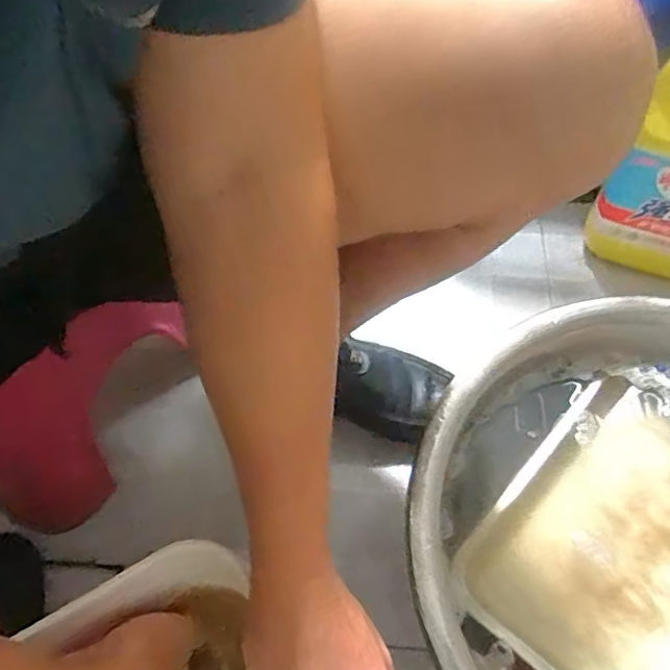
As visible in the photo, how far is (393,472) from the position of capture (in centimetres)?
64.3

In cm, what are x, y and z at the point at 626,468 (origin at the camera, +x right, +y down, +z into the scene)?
(27.4, 12.6, 56.9)

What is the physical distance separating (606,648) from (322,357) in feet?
1.192

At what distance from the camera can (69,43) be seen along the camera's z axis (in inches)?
9.43

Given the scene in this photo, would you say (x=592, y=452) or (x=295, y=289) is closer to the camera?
(x=295, y=289)

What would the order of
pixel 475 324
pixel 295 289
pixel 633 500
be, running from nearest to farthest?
pixel 295 289, pixel 633 500, pixel 475 324

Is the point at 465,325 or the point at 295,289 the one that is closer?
the point at 295,289

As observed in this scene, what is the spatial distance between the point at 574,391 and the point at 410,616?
276 mm

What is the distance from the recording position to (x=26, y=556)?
59.5cm

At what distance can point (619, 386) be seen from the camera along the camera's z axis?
61.1 cm

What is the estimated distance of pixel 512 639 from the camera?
48.4 centimetres

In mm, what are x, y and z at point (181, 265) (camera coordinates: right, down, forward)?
(-83, -37, 341)

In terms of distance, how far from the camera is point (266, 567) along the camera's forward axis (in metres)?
0.363

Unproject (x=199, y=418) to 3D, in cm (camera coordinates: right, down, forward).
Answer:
(-14.7, 9.2, 67.7)

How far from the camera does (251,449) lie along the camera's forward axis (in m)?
0.360

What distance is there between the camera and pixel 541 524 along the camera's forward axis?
0.552 meters

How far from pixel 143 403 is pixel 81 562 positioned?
6.62 inches

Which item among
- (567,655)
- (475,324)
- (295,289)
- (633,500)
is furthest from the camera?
(475,324)

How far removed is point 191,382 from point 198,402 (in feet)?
0.078

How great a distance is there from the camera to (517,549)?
54.5 cm

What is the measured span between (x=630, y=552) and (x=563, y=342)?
21.5cm

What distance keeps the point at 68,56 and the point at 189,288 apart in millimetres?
130

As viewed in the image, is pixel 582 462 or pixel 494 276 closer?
pixel 582 462
